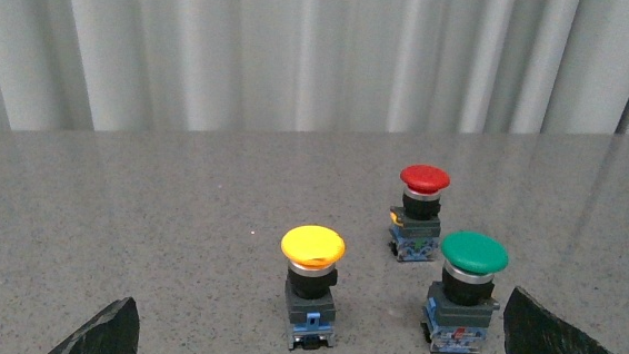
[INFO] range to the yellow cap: 26.9 centimeters
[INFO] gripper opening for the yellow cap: 3.8 centimeters
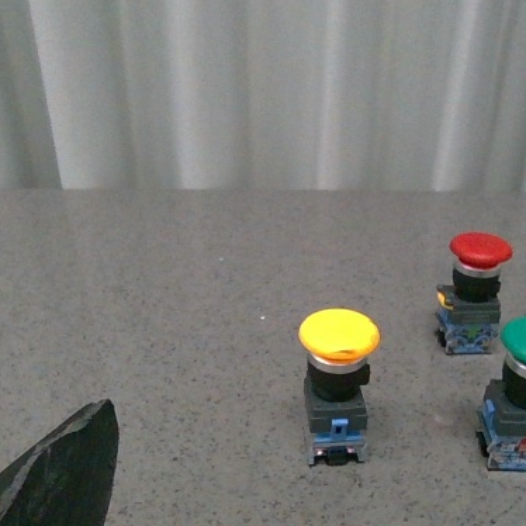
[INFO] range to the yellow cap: 26.9 centimeters
